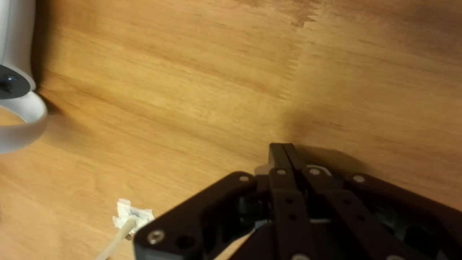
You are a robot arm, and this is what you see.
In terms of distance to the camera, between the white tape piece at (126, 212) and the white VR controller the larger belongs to the white tape piece.
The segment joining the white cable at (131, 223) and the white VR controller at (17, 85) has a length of 6 inches.
